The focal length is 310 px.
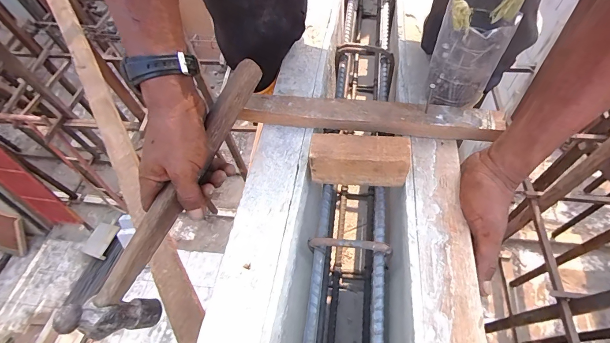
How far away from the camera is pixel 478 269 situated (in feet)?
0.91

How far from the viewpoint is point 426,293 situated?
0.27 metres

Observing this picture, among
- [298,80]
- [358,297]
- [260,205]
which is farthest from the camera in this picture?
[358,297]

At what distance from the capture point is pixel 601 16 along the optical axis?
0.777 ft

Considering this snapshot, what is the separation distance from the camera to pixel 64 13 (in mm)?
1234

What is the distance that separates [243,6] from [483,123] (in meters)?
0.30

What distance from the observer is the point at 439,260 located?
11.16 inches

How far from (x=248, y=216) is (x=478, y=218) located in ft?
0.73

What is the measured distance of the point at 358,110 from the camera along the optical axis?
362mm

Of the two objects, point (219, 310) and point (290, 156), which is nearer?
point (219, 310)

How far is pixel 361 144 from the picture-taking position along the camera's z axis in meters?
0.32

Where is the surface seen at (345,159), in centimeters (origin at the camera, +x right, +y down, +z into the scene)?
(4.1, -1.2, 31.1)

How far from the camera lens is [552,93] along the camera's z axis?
0.26 meters

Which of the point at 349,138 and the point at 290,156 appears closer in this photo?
the point at 349,138

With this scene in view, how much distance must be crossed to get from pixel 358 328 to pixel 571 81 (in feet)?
1.36

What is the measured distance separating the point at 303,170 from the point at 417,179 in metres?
0.12

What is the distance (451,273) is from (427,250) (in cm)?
2.8

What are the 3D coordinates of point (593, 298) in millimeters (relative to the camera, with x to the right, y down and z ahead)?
(1222, 536, 1273)

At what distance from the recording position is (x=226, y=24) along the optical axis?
380 mm

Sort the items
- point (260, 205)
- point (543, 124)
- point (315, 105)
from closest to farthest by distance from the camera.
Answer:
point (543, 124) → point (260, 205) → point (315, 105)

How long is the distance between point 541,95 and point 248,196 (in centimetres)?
29.4

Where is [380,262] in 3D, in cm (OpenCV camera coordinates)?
(7.4, 8.9, 30.2)

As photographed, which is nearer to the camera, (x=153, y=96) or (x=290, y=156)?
(x=153, y=96)
